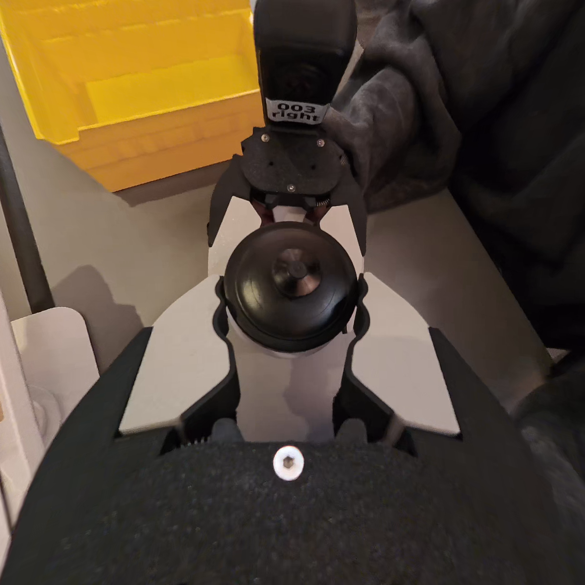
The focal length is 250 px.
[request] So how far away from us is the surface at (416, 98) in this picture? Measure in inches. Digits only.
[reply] 12.5
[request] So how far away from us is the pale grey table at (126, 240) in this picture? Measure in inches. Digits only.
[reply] 12.5
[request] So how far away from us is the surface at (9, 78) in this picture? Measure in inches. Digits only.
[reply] 13.6
